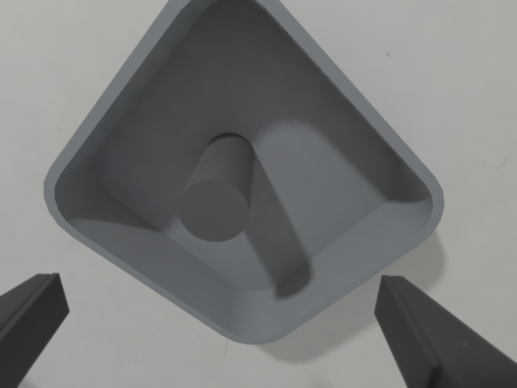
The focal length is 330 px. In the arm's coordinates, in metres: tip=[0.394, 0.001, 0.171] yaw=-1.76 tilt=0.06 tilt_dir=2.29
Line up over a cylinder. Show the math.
Cylinder: pixel (220, 190)
Spot straight below the gripper: (249, 140)
Offset right in the picture ≈ -0.009 m
Offset up in the picture ≈ 0.000 m
Picture right, in the arm's axes = (cos(yaw), sin(yaw)) = (cos(-1.76), sin(-1.76)) = (-0.188, -0.982)
Picture up, in the arm's axes = (-sin(yaw), cos(yaw)) = (0.982, -0.188)
Move = offset right × picture right + offset up × picture up = -0.009 × (-0.188, -0.982) + 0.000 × (0.982, -0.188) = (0.002, 0.009) m
New position = tip + move = (0.394, 0.001) + (0.002, 0.009) = (0.396, 0.010) m
Distance to move = √(0.002² + 0.009²) = 0.009 m
Lined up before the move (within 0.02 m)? 0.009 < 0.02, so yes
